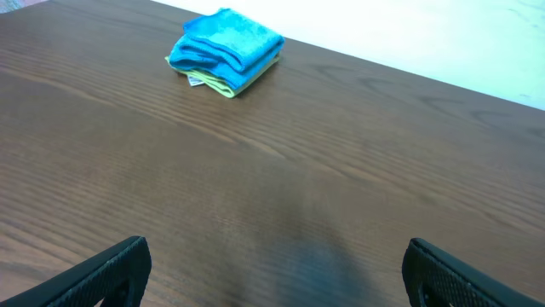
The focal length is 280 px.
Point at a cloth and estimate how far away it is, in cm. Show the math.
Position in the image: (227, 46)
Edge pixels: (184, 30), (263, 67)
Size in the image = sqrt((263 - 184)^2 + (67 - 30)^2) = 87 px
Real size ≈ 11.6 cm
Distance from the camera = focal length * real size / size in the image = 280 * 11.6 / 87 = 37.3 cm
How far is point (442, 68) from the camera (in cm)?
55.6
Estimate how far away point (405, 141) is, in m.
0.392
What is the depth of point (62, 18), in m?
0.469
